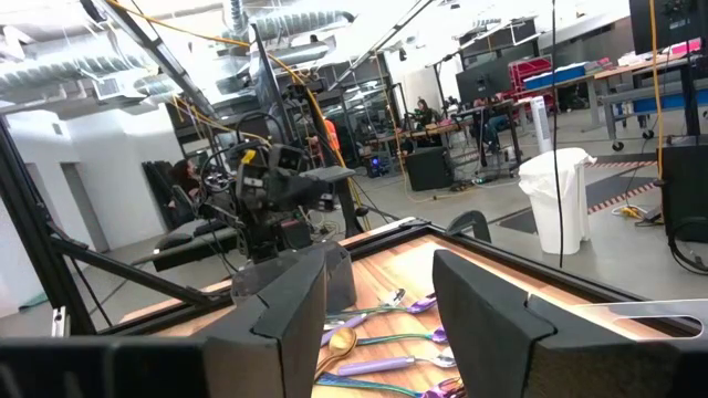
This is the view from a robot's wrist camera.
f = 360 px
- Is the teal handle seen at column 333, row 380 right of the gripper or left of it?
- Left
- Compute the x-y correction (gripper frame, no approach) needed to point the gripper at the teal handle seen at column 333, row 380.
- Left: 3.3 centimetres, down: 29.0 centimetres
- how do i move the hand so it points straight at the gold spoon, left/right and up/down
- Left: 2.3 centimetres, down: 29.2 centimetres
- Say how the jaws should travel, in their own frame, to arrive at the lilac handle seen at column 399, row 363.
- Right: 4.4 centimetres, down: 26.4 centimetres, forward: 22.5 centimetres
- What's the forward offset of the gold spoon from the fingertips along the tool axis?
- About 28.7 centimetres
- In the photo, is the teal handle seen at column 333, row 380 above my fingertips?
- No
